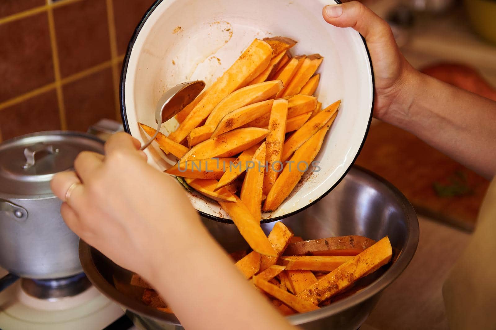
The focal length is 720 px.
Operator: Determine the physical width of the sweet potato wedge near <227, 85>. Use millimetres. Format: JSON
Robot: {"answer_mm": 16}
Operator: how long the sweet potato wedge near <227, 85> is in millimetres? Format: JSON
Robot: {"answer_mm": 115}
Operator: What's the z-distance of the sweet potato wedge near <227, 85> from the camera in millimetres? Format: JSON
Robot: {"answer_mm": 612}
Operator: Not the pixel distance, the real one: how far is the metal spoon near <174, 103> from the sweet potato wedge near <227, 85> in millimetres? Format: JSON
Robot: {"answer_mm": 47}
